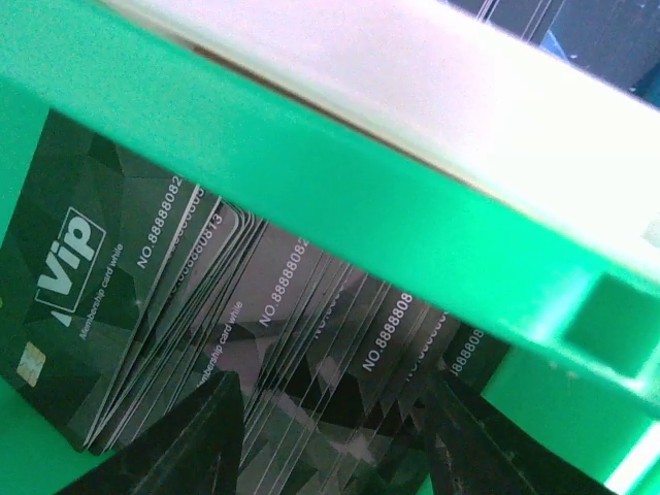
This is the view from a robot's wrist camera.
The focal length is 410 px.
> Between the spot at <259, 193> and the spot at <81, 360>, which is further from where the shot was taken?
spot at <81, 360>
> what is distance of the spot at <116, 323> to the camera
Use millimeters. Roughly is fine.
125
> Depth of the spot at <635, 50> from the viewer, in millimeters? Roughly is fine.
96
